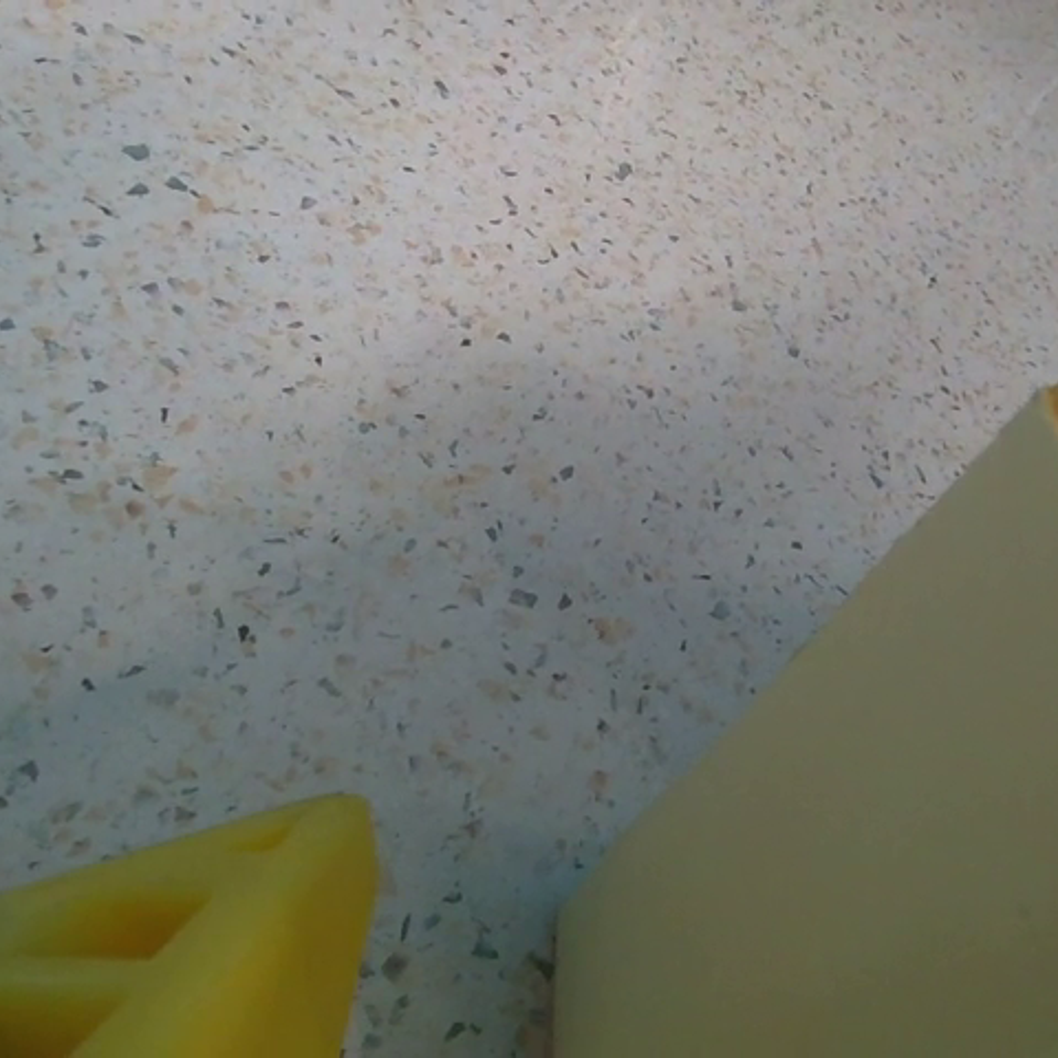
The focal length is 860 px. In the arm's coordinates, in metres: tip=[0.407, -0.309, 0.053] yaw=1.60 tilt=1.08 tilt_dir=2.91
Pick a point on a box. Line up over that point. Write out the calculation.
Box: at (948, 814)
Where the gripper would land: (489, 891)
Gap right in the picture ≈ 0.007 m
Gap up in the picture ≈ -0.005 m (measured in the arm's xy plane; from this camera angle, the point appears above the landing spot)
Picture right, in the arm's axes = (cos(yaw), sin(yaw)) = (cos(1.60), sin(1.60)) = (-0.029, 1.000)
Picture up, in the arm's axes = (-sin(yaw), cos(yaw)) = (-1.000, -0.029)
Move = gap right × picture right + gap up × picture up = 0.007 × (-0.029, 1.000) + (-0.005) × (-1.000, -0.029) = (0.005, 0.007) m
Target = tip + move = (0.407, -0.309) + (0.005, 0.007) = (0.412, -0.302) m
Length of the move = √(0.005² + 0.007²) = 0.009 m
Already lined up (within 0.02 m)? 0.009 < 0.02, so yes
